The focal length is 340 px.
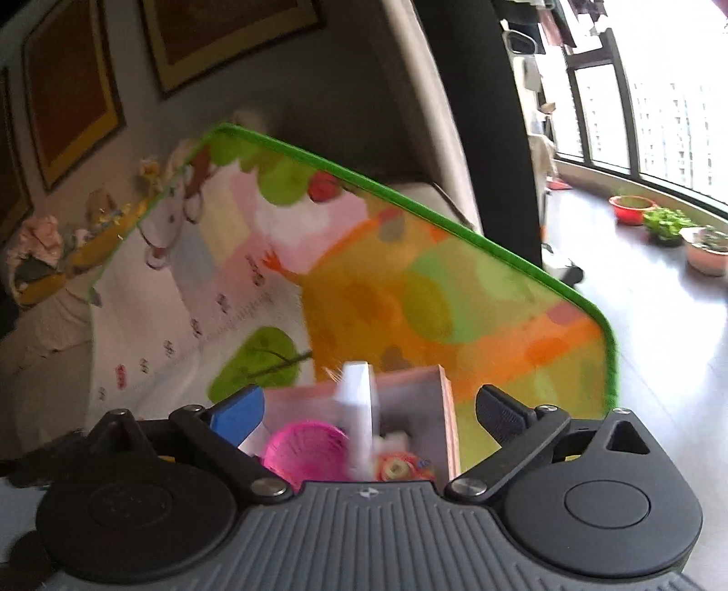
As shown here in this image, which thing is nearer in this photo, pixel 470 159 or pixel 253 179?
pixel 253 179

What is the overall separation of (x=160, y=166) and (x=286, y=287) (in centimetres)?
113.3

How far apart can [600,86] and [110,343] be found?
3251 millimetres

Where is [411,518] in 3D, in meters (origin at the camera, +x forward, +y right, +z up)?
(0.049, 0.007, -0.035)

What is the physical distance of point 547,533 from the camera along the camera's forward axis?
0.04m

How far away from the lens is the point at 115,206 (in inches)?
45.86

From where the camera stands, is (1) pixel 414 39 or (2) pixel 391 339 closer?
(2) pixel 391 339

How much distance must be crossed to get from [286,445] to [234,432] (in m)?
0.16

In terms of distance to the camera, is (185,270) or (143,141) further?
(143,141)

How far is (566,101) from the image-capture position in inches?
90.76

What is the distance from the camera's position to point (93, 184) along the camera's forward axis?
3.664 feet

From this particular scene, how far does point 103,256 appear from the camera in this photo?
1.07 m

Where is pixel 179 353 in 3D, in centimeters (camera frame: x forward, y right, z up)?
(57.4, -36.3, -8.8)

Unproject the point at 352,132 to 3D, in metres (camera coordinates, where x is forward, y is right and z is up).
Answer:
(1.040, -0.056, 0.594)

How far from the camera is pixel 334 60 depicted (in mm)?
942

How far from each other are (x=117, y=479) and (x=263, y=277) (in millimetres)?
419

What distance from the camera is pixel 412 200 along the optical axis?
1.172ft

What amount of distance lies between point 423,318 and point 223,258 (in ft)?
1.03

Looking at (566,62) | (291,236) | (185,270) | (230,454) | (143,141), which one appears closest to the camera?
(230,454)

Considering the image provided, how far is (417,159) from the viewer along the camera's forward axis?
0.74m

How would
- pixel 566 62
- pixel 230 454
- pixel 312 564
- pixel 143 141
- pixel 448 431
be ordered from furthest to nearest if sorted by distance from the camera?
pixel 566 62 > pixel 143 141 > pixel 448 431 > pixel 230 454 > pixel 312 564

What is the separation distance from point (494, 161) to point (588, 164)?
2.41 metres

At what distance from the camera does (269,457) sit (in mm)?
241
